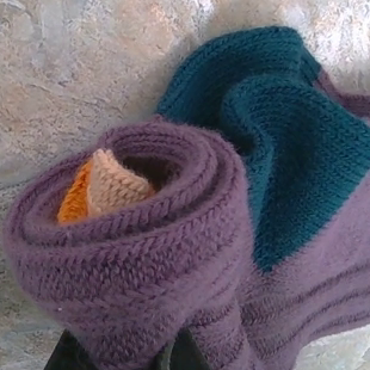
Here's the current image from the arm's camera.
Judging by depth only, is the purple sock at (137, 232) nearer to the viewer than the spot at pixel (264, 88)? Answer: Yes.
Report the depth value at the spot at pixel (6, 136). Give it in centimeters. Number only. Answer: 8.8
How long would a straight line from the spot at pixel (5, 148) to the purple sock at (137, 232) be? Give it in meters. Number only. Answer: 0.037
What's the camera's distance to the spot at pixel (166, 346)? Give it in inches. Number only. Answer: 2.9
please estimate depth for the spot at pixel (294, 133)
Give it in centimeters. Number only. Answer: 10.4
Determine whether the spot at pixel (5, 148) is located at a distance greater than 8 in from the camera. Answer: No.
